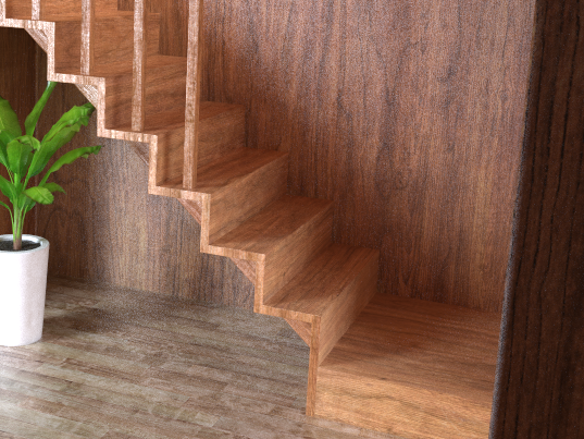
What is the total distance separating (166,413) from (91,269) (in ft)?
4.45

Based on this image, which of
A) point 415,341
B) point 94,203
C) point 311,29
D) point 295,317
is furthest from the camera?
point 94,203

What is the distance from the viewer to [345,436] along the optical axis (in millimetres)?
3161

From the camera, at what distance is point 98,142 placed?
424 centimetres

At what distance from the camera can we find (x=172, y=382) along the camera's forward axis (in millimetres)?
3436

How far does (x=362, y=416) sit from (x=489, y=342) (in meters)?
0.61

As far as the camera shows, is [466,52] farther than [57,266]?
No

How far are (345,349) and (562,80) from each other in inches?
121

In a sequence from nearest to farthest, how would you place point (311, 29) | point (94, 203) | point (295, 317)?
point (295, 317) < point (311, 29) < point (94, 203)

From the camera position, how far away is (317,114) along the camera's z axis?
3.89 metres

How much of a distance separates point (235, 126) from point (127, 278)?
93 cm

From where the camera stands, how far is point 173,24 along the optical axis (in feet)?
13.1

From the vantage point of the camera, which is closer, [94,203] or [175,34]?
[175,34]

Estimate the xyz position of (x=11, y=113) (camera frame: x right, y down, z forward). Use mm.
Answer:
(-1094, -410, 3673)

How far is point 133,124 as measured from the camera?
129 inches

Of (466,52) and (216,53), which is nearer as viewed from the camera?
(466,52)

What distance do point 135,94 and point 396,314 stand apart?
132 cm

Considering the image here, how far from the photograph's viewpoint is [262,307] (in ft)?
10.6

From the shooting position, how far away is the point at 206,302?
4241 mm

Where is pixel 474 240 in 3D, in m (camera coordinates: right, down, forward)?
(0.70, 0.08, 3.82)

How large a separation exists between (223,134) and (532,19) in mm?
1232

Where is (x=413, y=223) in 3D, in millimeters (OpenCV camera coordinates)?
(478, 15, 3875)

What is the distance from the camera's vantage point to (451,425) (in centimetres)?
313
